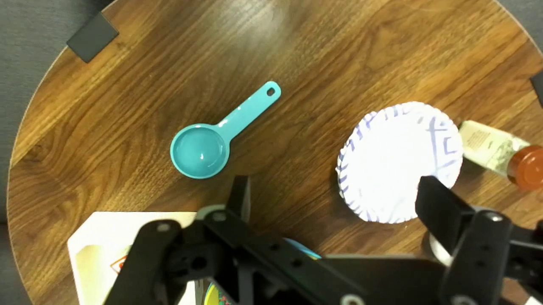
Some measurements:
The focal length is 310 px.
Question: depth of pixel (256, 200)
(in inches) Just the number.
Answer: 16.0

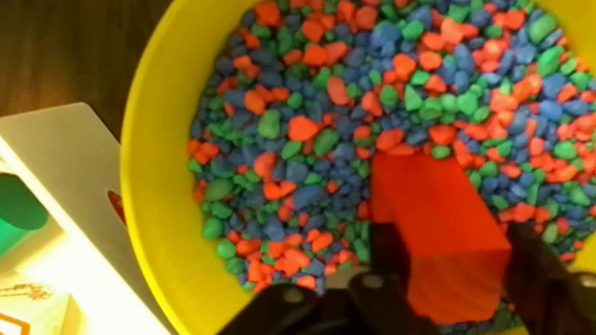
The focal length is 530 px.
Question: depth of pixel (418, 242)
(in inches) Just the number.
Answer: 5.8

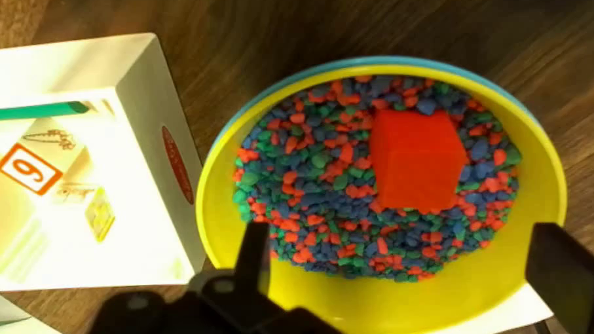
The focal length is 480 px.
Question: depth of pixel (562, 18)
(in inches) Just the number.
Answer: 9.4

